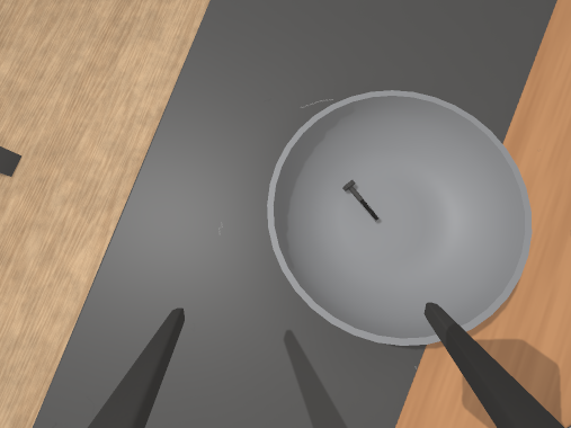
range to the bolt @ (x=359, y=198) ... 7.0in
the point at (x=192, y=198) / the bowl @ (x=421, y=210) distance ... 5.2in
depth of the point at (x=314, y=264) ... 6.6in
